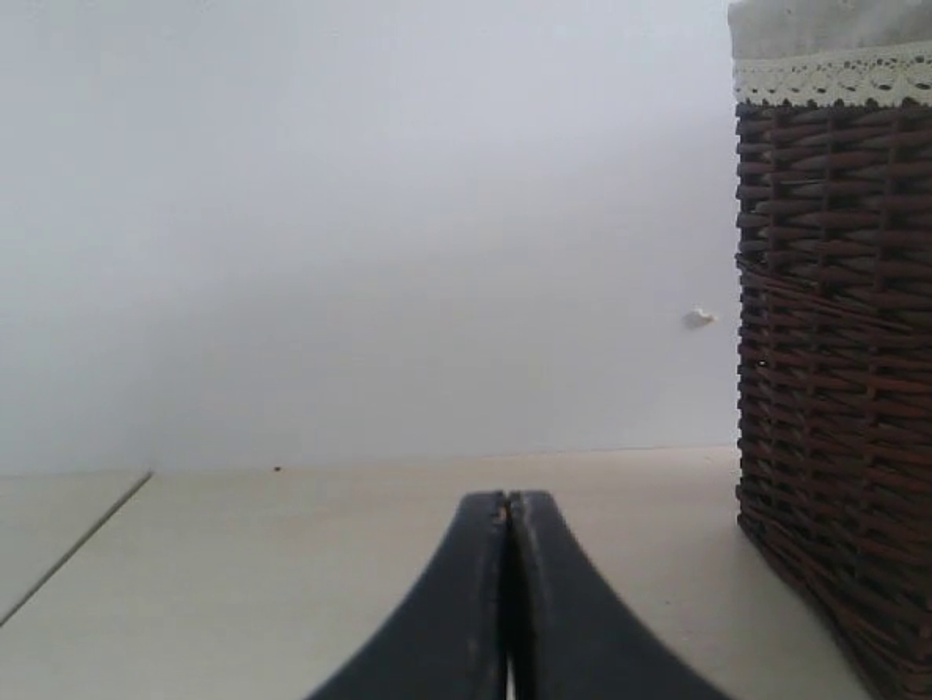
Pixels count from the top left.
Q1. How much farther forward along the approach axis is the wicker basket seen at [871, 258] than the fingertips? No need to be exact.
A1. Approx. 0.26 m.

Q2. Am I, at my fingertips, closer than 0.5 m to the white cloth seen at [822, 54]?
A2. yes

Q3. Does the end effector have to travel left to line up with the wicker basket?
A3. no

